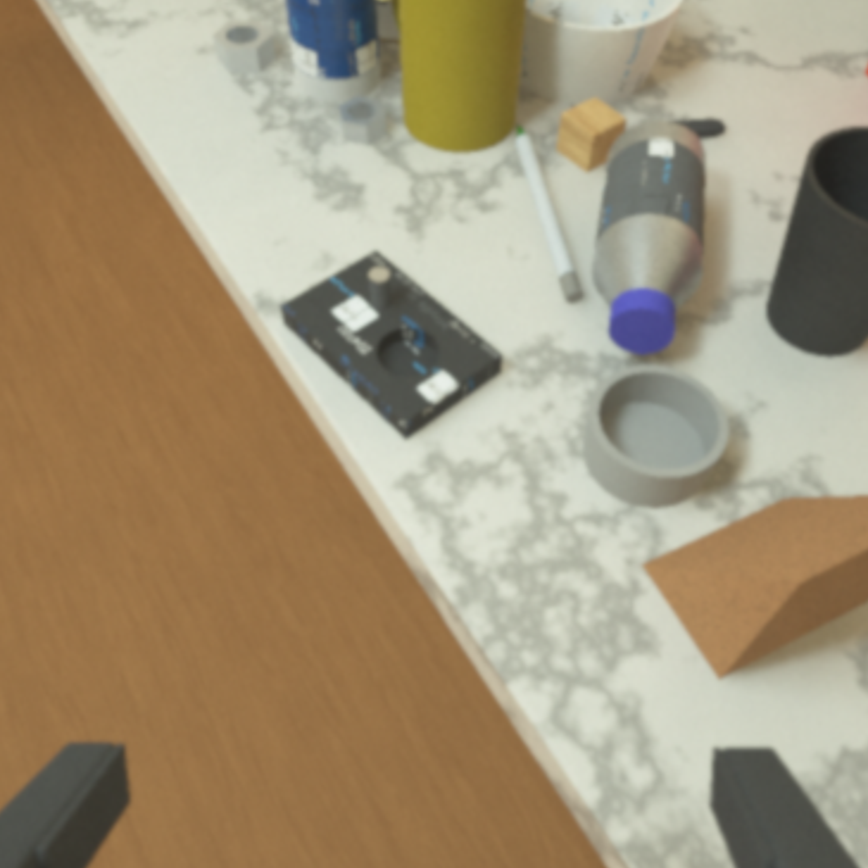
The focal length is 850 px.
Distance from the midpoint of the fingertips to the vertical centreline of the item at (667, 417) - 207 mm
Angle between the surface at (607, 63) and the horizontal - 79 degrees
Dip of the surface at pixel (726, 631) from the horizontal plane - 90 degrees
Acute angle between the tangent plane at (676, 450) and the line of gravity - 90 degrees
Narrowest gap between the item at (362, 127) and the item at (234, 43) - 75 mm
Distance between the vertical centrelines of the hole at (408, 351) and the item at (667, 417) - 117 mm
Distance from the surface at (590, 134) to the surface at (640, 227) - 109 mm
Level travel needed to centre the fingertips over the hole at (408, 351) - 229 mm
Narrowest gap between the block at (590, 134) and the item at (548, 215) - 14 mm
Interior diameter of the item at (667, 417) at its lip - 51 mm
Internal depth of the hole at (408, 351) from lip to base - 10 mm
